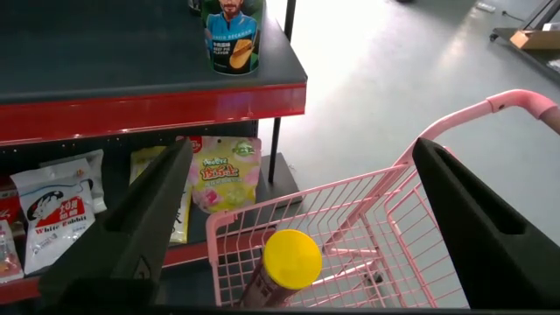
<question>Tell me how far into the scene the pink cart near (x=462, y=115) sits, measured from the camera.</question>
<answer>Roughly 45.8 centimetres.</answer>
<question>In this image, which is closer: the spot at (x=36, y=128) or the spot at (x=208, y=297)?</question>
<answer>The spot at (x=36, y=128).</answer>
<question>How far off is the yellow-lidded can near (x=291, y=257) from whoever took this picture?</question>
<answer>Roughly 32.9 centimetres.</answer>
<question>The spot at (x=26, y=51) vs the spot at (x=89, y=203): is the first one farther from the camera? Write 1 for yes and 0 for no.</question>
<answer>0</answer>
